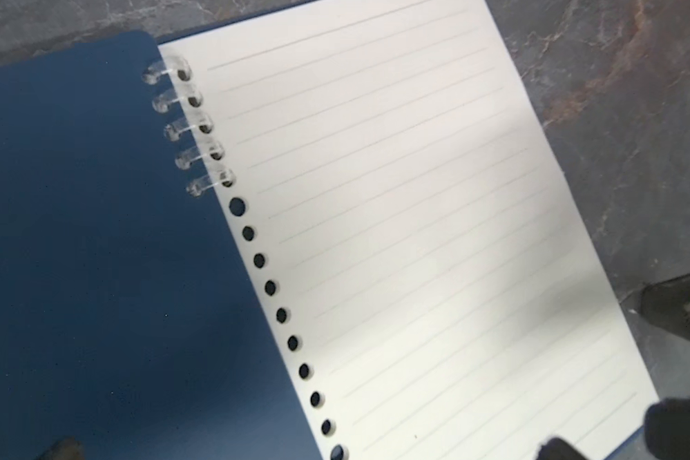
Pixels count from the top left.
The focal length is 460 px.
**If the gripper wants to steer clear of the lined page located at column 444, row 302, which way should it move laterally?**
Left

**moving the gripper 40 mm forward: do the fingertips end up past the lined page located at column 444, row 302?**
No

